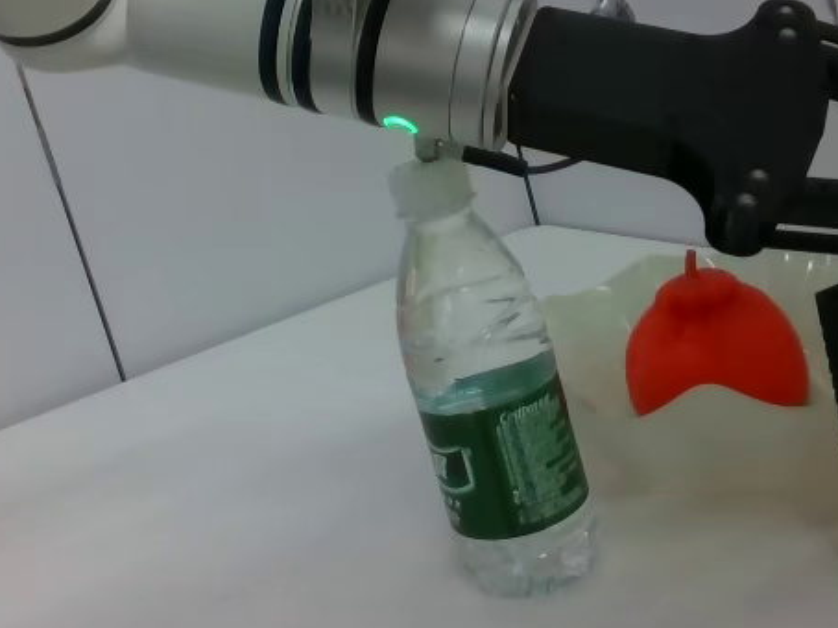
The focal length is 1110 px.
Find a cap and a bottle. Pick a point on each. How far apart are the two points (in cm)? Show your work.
Cap: pixel (432, 191), depth ≈ 42.3 cm
Bottle: pixel (477, 353), depth ≈ 42.3 cm
Offset across the image ≈ 6.4 cm
Depth offset = 42.3 - 42.3 = 0.0 cm
Total distance = √(offset across the image² + depth offset²) = √(6.4² + 0.0²) = 6.4 cm
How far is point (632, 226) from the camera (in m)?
0.923
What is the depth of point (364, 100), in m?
0.374
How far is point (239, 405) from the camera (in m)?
0.768
